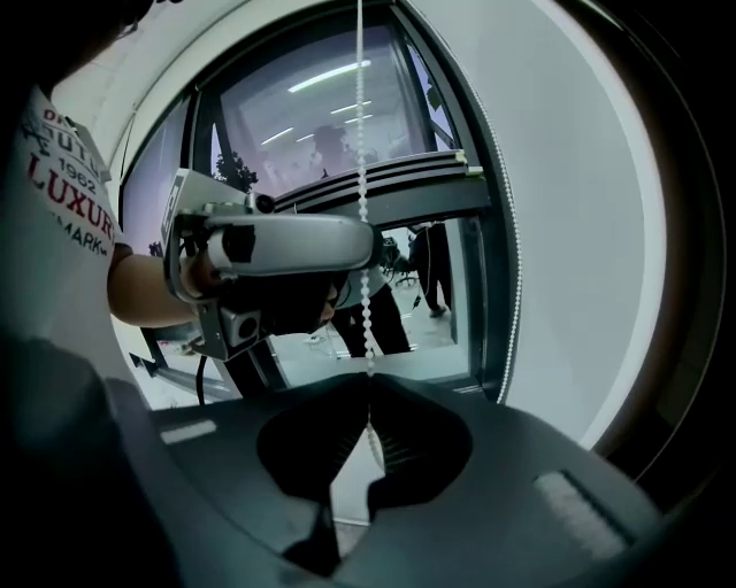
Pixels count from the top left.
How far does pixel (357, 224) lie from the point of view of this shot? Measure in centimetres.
~7.6cm
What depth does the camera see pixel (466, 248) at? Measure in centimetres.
~49.6cm
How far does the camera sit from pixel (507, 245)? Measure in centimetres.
~29.2cm
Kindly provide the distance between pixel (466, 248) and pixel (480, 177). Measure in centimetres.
~23.2cm
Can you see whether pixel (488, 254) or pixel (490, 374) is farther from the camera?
pixel (490, 374)
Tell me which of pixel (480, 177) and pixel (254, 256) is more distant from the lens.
pixel (480, 177)
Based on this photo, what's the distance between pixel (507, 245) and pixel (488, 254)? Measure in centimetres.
~9.2cm
